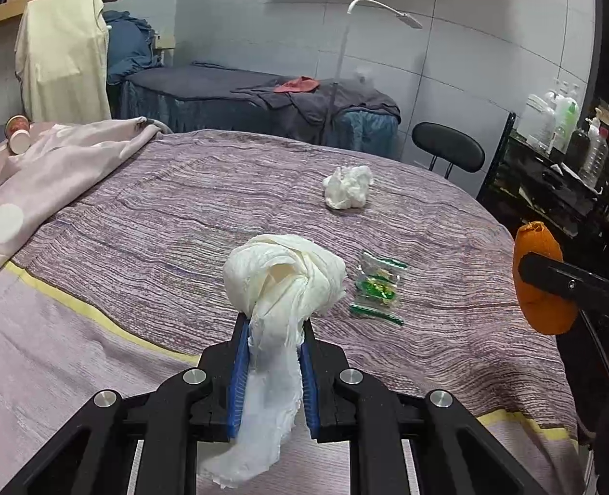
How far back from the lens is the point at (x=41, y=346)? roughly 159 mm
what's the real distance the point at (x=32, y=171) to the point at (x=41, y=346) roughly 306 mm
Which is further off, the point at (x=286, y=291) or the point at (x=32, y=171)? the point at (x=32, y=171)
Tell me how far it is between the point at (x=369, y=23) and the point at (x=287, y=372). roughly 1551 mm
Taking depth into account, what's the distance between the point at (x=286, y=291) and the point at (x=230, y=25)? roughly 2276 mm
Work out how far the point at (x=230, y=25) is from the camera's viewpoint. roughly 1637 mm
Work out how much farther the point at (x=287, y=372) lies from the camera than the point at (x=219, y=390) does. roughly 20 mm
